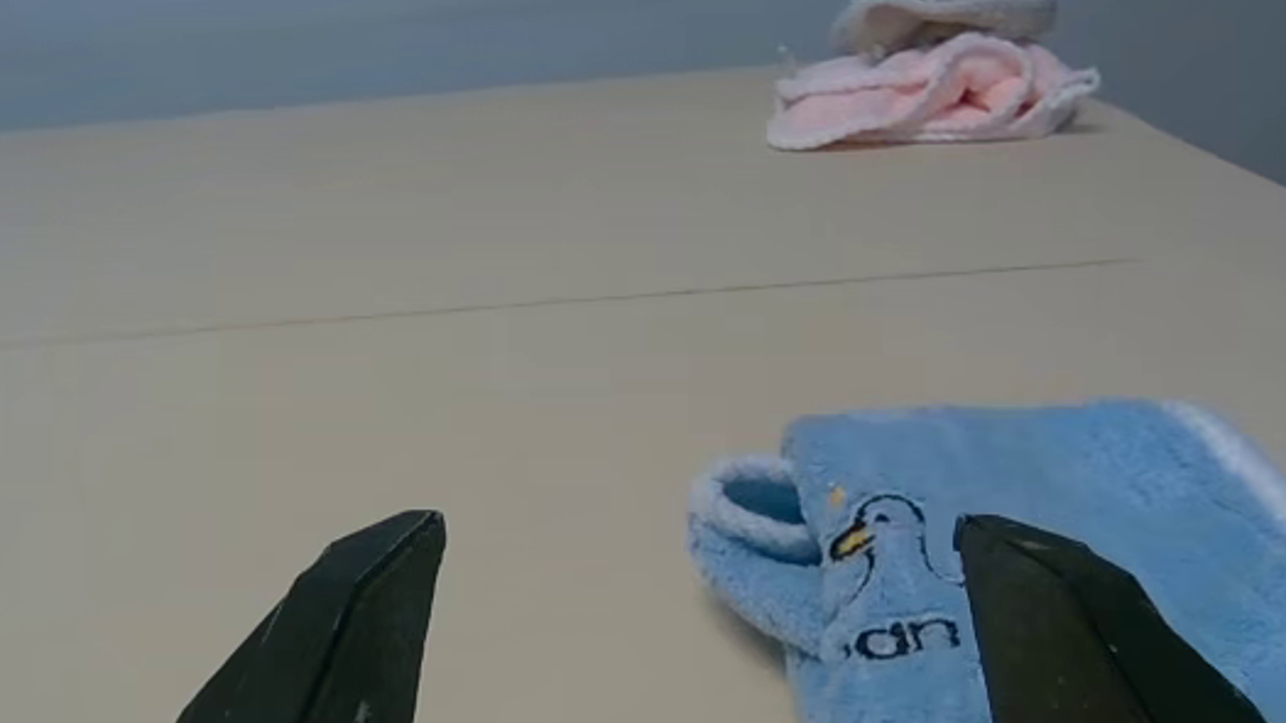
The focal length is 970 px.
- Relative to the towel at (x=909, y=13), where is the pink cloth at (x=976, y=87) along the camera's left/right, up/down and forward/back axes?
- right by 40 mm / down by 54 mm / back by 12 mm
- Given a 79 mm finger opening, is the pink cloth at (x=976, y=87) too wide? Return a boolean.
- false
